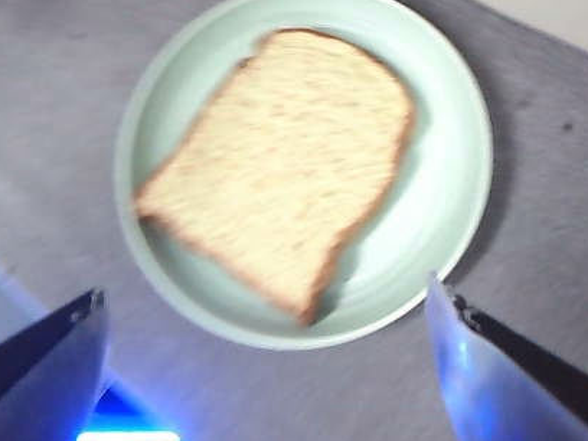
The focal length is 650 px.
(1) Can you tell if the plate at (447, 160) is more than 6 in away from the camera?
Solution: yes
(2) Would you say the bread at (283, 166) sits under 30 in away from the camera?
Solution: yes
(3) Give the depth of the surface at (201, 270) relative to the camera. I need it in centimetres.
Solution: about 35.7 cm
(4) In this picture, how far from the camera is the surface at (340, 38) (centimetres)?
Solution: about 36.0 cm
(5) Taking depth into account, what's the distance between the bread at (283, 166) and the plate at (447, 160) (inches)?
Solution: about 3.4 in
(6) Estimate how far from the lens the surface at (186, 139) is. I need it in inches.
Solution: about 14.2 in
